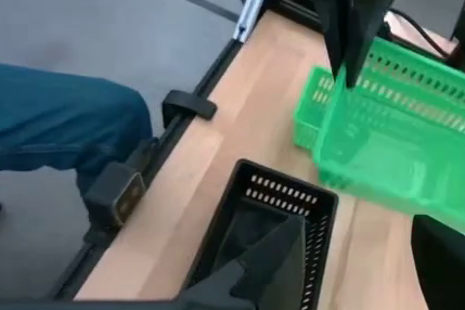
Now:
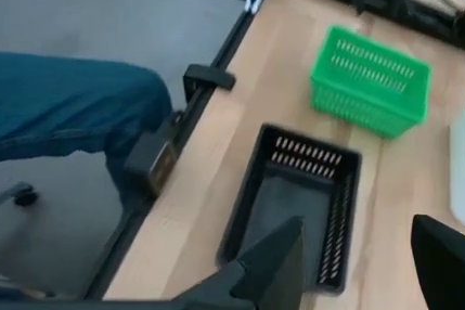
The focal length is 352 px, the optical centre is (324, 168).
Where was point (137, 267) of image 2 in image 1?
hidden
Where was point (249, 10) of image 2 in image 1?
[238, 39]
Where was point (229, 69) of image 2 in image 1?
[211, 98]
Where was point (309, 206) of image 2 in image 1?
hidden
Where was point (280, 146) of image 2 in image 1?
[255, 183]
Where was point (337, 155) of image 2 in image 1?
[313, 196]
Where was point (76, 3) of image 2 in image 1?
[68, 12]
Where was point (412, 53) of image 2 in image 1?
hidden
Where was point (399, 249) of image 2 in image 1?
[370, 295]
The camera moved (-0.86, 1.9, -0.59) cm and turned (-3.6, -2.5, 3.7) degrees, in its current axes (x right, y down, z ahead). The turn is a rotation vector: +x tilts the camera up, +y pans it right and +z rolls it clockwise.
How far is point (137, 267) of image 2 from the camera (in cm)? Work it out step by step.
Same point in image 1: hidden, so can't triangulate
Depth by eye ≈ 31.9 cm
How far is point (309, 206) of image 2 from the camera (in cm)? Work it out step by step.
Same point in image 1: hidden, so can't triangulate
Depth by eye ≈ 39.0 cm
